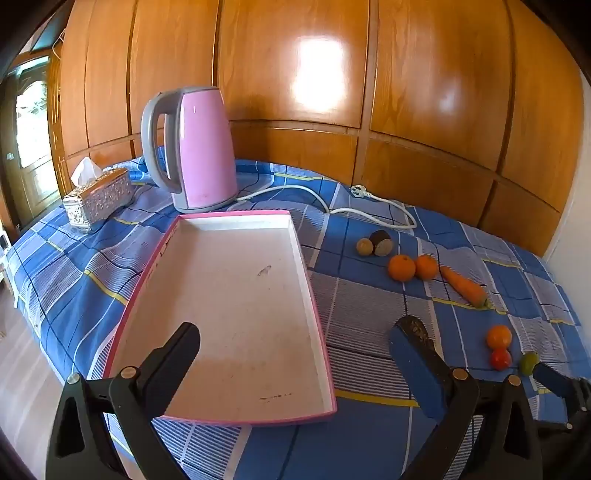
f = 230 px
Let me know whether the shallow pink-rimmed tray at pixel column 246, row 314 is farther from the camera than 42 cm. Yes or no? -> no
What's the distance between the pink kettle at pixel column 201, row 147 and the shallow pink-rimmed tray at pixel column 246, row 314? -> 29.2 cm
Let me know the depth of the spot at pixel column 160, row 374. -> 6.7 cm
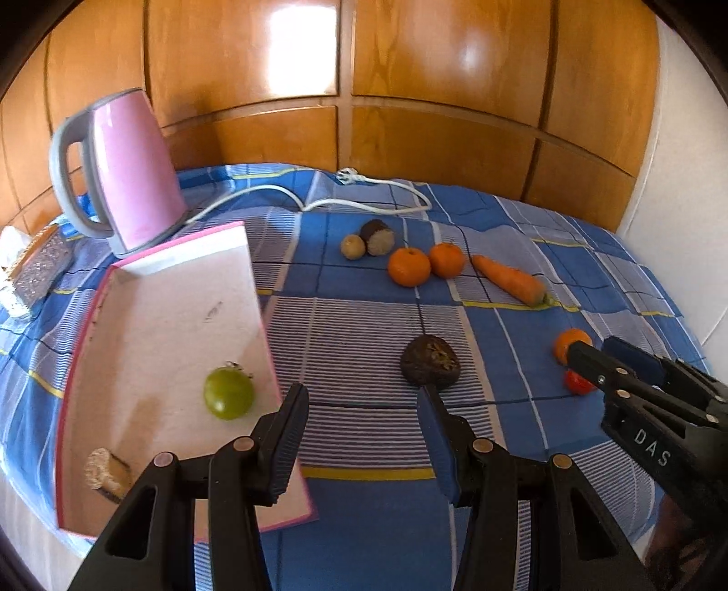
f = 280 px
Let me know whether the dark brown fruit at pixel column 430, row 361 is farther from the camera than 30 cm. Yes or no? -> no
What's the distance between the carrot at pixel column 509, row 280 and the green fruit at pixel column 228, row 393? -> 27.4 cm
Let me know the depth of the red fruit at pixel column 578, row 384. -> 17.3 cm
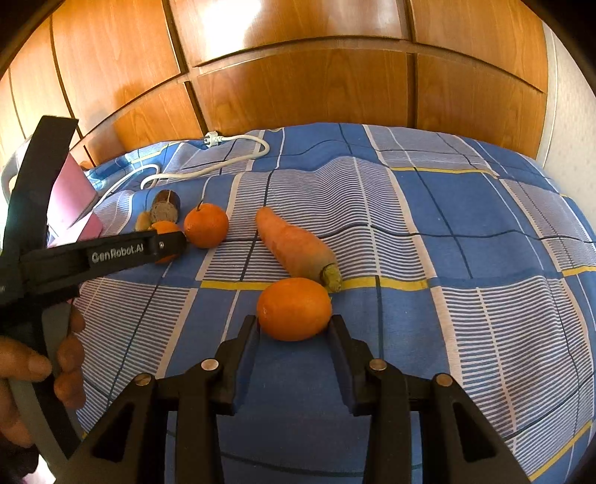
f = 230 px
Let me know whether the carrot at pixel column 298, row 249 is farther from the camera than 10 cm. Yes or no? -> yes
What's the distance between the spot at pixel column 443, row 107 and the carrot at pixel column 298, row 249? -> 40.2 cm
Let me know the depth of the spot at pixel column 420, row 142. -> 26.5 cm
